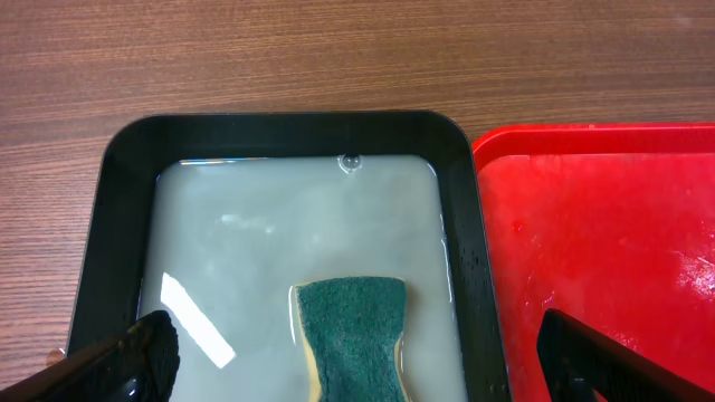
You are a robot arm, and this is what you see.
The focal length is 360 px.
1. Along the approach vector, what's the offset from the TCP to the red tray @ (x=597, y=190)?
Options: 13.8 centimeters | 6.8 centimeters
13.8 centimeters
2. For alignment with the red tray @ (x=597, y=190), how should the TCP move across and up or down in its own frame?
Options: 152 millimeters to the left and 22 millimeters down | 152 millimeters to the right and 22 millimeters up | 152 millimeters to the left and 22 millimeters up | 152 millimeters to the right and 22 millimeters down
152 millimeters to the right and 22 millimeters down
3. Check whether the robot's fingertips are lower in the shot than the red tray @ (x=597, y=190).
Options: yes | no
yes
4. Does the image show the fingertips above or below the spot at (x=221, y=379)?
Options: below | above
above
